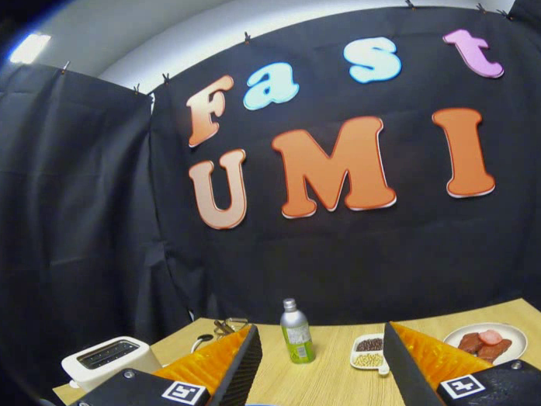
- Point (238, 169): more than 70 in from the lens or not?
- No.
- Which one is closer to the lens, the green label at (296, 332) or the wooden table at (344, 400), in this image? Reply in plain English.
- Of the green label at (296, 332) and the wooden table at (344, 400), the lower depth value goes to the wooden table.
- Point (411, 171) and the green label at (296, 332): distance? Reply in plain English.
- The vector from point (411, 171) to the green label at (296, 332) has a length of 23.3 in.
